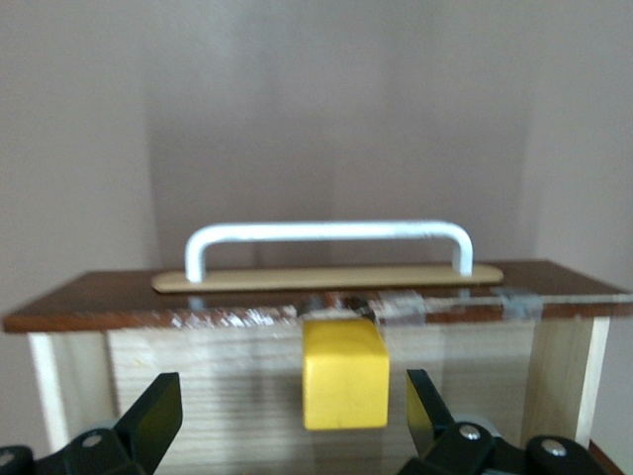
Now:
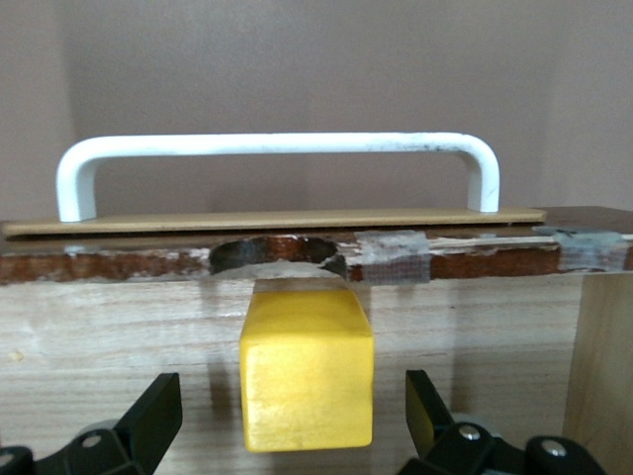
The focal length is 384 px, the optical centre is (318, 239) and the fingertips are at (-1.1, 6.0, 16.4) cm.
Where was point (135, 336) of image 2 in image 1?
[218, 351]
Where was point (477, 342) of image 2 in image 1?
[460, 356]
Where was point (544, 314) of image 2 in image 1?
[508, 336]
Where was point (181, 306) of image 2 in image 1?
[251, 329]
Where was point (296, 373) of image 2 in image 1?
[339, 379]
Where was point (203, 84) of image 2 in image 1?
[254, 151]
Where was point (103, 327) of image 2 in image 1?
[197, 344]
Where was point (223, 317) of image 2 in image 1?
[280, 337]
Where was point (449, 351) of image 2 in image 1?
[440, 362]
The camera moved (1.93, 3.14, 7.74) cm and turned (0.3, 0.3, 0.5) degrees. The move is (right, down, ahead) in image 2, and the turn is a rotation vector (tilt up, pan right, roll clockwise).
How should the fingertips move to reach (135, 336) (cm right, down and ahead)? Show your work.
Match in image 1: (218, 351)
Lens distortion: small
Corrected for the turn = (218, 351) rotated by (-0.3, -0.3, -0.5) degrees = (217, 354)
Disparity in x = 217 - 135 = 82 px
Pixels from centre = 217 - 318 = -101 px
Depth = (focal length * move right - pixels from centre * move ahead) / disparity = (384 * 1.93 - (-101) * 7.74) / 82 = (741.12 - (-781.74)) / 82 = 1522.86 / 82 = 18.6 cm
Right of the camera: about -8.9 cm
Down from the camera: about 4.8 cm
From the fingertips = (right, down, depth) - fingertips = (-8.9, 4.8, 18.6) - (-1.1, 6.0, 16.4) = (-7.8, -1.2, 2.2) cm
Would the fingertips close on that exact spot? no
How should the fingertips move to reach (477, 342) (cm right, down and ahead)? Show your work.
Match in image 1: (460, 356)
Lens distortion: small
Corrected for the turn = (460, 356) rotated by (-0.3, -0.3, -0.5) degrees = (459, 357)
Disparity in x = 459 - 477 = -18 px
Pixels from centre = 459 - 318 = 141 px
Depth = (focal length * move right - pixels from centre * move ahead) / disparity = (384 * 1.93 - 141 * 7.74) / (-18) = (741.12 - 1091.34) / (-18) = -350.22 / (-18) = 19.5 cm
Right of the camera = (x - centre x) * depth / focal length = (477 - 318) * 19.5 / 384 = 8.1 cm
Down from the camera = (y - centre y) * depth / focal length = (342 - 239) * 19.5 / 384 = 5.2 cm
From the fingertips = (right, down, depth) - fingertips = (8.1, 5.2, 19.5) - (-1.1, 6.0, 16.4) = (9.2, -0.8, 3.1) cm
Would the fingertips close on that exact spot? no
